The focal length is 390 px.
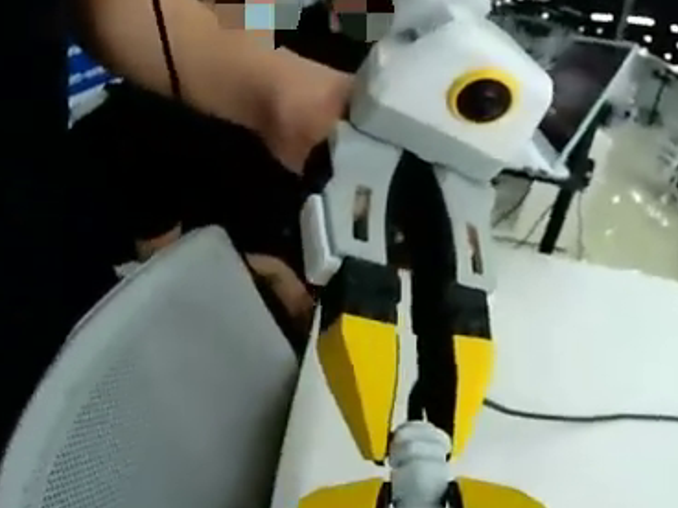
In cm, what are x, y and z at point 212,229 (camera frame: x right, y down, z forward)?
(-11.0, -2.3, 32.7)

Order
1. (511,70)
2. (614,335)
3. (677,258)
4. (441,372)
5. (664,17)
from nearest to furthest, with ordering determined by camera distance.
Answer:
1. (511,70)
2. (441,372)
3. (614,335)
4. (677,258)
5. (664,17)

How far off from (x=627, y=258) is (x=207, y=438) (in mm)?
2715

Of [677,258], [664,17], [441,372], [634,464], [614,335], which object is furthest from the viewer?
[664,17]

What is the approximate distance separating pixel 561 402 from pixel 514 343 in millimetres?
96

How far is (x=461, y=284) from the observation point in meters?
0.153

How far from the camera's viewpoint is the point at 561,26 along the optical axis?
4.020 metres

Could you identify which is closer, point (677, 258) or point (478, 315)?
point (478, 315)

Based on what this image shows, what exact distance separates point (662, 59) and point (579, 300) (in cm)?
587.1

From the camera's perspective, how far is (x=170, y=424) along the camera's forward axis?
25.5 centimetres

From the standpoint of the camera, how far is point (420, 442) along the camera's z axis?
0.366 feet

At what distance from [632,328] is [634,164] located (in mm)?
4738

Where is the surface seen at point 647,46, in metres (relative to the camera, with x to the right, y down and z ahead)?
(4.140, -3.165, 3.664)

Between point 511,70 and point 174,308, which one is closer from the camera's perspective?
point 511,70

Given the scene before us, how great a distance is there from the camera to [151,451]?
9.24 inches

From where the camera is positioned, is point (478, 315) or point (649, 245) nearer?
point (478, 315)

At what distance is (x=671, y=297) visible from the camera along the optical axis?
51.8cm

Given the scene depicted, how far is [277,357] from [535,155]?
50.6 centimetres

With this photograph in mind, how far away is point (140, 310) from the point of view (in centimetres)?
25.6

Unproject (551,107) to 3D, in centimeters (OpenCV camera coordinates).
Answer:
(37.3, -27.9, 60.0)

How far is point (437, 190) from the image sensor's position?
0.544 ft

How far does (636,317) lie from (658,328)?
46 mm

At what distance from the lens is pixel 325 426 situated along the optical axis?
334mm
